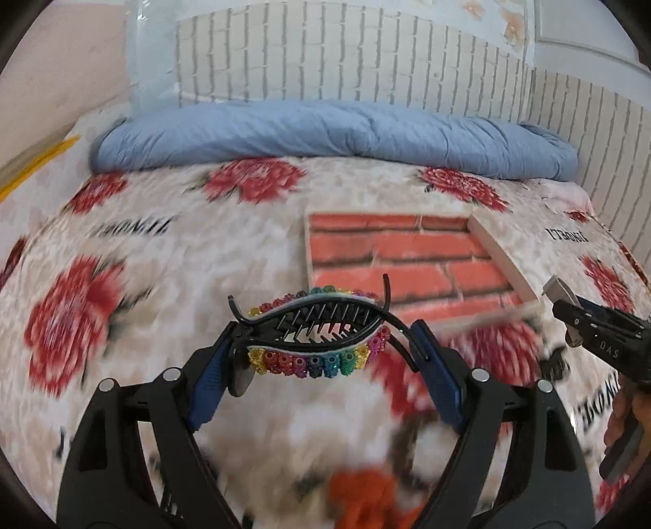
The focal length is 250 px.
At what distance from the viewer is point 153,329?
0.796 feet

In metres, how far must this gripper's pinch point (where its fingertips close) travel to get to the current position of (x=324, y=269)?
0.213

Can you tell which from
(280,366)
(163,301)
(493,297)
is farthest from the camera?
(493,297)

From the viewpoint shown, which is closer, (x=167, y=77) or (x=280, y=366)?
(x=280, y=366)

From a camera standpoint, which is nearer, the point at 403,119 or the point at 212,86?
the point at 403,119

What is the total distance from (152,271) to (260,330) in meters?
0.315

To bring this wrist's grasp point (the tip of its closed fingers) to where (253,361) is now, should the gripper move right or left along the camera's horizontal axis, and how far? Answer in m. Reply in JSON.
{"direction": "left", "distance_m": 0.029}

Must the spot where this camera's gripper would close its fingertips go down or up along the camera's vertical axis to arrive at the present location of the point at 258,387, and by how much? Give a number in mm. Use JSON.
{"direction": "down", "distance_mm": 87}

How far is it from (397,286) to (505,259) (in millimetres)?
214

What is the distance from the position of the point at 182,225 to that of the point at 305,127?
439mm

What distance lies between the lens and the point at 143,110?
0.800 m

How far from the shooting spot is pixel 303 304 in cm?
10.6

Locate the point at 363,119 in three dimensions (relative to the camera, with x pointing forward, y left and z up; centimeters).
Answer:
(67.9, -11.5, 42.5)

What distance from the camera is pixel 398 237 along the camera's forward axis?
41.1 cm

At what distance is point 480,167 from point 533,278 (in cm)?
51.9

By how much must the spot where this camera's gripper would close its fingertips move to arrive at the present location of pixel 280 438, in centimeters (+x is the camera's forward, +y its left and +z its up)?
(4.7, 3.9, -12.2)

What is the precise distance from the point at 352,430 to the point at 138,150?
0.905 metres

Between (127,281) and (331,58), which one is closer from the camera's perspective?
(127,281)

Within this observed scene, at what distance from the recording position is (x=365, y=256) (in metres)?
0.369

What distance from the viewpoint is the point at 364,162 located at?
0.683m

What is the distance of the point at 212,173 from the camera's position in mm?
598

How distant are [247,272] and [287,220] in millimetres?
139

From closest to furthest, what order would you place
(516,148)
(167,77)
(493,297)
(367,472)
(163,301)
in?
(367,472), (163,301), (493,297), (516,148), (167,77)

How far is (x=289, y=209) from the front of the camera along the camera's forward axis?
1.512 feet

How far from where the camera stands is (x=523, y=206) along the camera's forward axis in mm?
590

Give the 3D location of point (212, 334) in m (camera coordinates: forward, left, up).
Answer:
(0.252, 0.126, -0.084)

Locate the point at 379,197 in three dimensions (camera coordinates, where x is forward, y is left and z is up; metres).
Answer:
(0.518, -0.116, 0.131)
